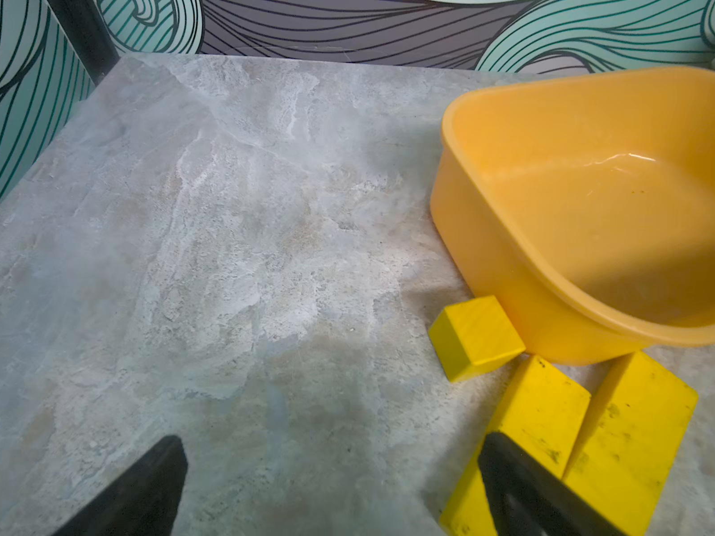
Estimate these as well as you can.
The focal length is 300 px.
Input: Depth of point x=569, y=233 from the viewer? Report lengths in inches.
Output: 8.7 in
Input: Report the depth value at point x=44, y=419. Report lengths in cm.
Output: 12.6 cm
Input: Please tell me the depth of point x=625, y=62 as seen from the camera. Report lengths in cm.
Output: 39.4 cm
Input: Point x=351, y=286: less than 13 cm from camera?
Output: no
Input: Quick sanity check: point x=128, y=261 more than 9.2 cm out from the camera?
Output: yes
